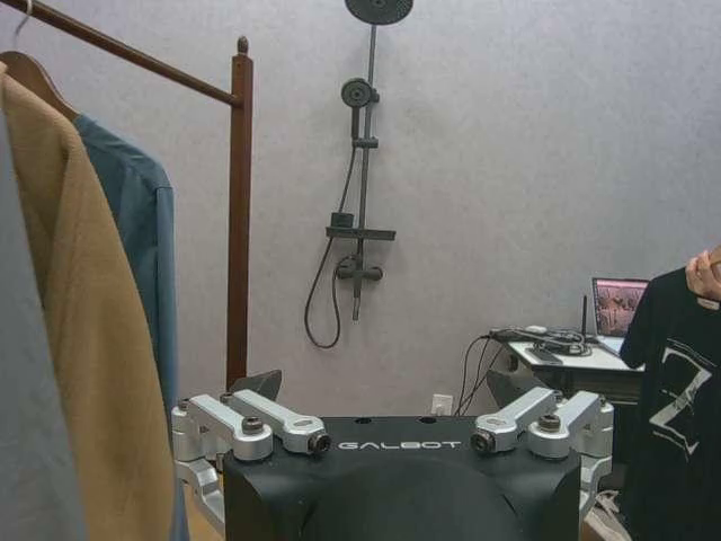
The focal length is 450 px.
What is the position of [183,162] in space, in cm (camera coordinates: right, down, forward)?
(-75.9, -48.6, 189.0)

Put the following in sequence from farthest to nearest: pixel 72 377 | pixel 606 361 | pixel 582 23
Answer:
pixel 582 23 → pixel 606 361 → pixel 72 377

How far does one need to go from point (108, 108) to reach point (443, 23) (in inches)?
57.08

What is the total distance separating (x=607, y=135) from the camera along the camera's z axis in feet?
6.005

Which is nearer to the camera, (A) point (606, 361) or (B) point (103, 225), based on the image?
(B) point (103, 225)

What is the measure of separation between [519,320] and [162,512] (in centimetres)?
166.9

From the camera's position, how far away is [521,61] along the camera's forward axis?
71.32 inches

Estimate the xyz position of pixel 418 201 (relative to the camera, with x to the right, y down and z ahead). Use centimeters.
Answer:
(24.3, -31.9, 187.9)

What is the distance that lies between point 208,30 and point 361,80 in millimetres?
734

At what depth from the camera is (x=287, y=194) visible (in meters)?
1.891

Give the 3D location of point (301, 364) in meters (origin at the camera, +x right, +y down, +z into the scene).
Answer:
(-0.262, 0.388, 1.958)

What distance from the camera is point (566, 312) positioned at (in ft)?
6.251

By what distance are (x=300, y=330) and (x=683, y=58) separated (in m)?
1.947

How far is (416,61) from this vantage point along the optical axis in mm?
1824

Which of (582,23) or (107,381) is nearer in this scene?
(107,381)

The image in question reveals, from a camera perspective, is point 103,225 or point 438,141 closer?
point 103,225

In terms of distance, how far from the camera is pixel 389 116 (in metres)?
1.849

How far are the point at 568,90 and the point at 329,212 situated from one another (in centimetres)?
110.9

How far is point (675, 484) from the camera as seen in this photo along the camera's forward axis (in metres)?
1.100

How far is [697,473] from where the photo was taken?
3.436 feet

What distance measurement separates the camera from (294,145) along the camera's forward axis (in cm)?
187.0

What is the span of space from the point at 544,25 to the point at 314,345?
64.60 inches

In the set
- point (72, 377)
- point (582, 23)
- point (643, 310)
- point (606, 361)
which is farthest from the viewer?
point (582, 23)
